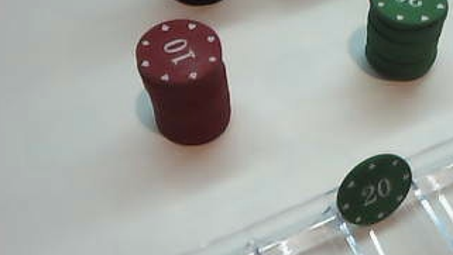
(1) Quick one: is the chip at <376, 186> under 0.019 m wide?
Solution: No.
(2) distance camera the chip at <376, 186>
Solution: 28.7 cm.
